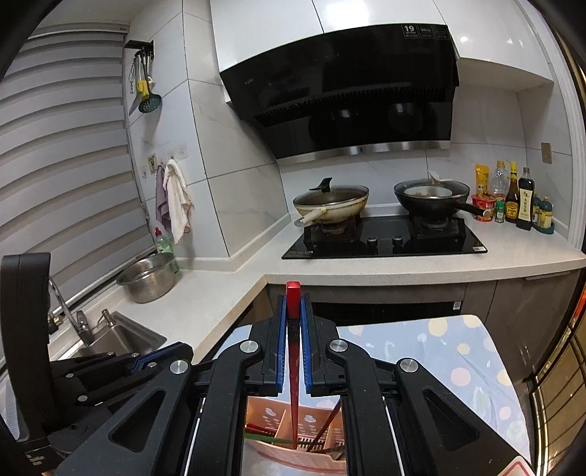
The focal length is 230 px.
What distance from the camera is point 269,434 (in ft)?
0.818

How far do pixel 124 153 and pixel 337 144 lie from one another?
1.031 m

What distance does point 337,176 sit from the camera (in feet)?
3.714

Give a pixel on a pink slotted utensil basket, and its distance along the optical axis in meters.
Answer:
[267,417], 0.272 meters

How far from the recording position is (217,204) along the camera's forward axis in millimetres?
775

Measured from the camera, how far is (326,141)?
981 mm

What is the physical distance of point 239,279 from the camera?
0.770 meters

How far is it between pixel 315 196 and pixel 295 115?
1.251 ft

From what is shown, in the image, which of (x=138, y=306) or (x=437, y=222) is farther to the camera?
(x=437, y=222)

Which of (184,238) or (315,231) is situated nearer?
(184,238)

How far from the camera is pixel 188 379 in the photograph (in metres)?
0.058

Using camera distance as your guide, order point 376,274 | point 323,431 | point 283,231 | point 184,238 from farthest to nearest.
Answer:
point 283,231, point 184,238, point 376,274, point 323,431

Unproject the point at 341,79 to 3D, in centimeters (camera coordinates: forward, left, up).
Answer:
(63.2, -16.7, 58.8)

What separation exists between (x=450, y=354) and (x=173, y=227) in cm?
93.8

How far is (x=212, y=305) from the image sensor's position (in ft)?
2.111

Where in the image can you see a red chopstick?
[292,370]

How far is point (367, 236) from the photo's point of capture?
0.881 meters

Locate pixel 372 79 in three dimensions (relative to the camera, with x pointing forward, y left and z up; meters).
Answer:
(0.599, -0.271, 0.579)

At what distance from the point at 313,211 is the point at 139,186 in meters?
0.832
